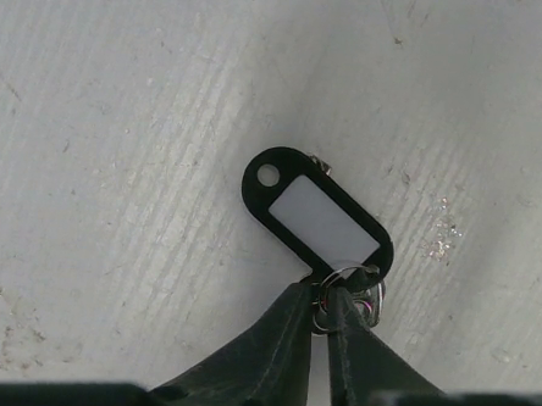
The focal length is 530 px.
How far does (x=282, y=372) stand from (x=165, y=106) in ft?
0.277

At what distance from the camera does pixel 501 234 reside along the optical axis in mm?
146

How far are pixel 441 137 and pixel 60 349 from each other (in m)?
0.125

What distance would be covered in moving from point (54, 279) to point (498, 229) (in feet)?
0.417

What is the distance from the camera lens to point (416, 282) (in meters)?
0.150

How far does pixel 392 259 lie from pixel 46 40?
10.7 centimetres

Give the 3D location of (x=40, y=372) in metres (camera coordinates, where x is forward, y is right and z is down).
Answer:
(0.162, -0.068, 0.051)

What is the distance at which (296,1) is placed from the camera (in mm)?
136

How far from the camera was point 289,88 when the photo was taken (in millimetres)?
141

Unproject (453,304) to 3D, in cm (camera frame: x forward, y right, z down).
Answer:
(15.1, 5.4, 3.0)

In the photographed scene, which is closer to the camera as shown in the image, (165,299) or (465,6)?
(465,6)

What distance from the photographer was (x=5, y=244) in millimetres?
154

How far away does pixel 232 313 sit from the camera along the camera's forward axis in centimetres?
15.5

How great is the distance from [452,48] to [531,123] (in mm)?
31

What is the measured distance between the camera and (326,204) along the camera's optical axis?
145mm

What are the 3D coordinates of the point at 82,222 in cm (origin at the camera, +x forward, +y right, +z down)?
(15.2, -5.1, 0.6)

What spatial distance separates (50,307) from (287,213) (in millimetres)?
73

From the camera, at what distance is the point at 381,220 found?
147mm

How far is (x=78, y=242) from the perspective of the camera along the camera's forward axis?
0.502ft
